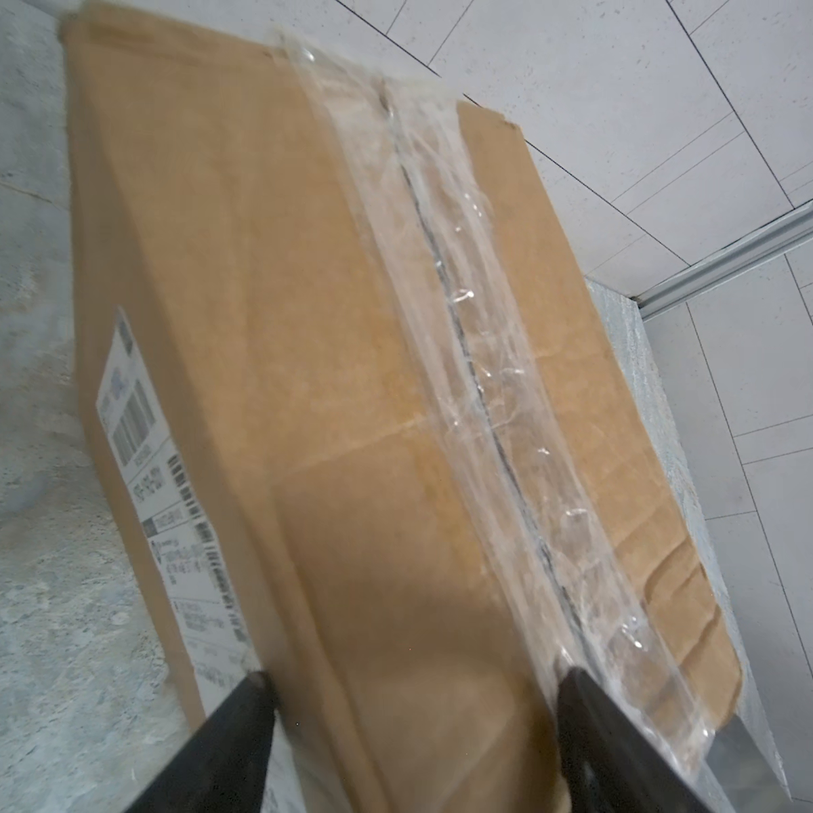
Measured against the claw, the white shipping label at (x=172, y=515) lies left.
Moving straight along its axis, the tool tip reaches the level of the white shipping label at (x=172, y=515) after 27 mm.
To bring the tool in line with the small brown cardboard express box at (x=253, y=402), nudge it left.
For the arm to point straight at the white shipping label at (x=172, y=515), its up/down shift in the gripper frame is 24 mm up.
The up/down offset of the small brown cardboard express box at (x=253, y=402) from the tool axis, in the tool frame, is 56 mm up.
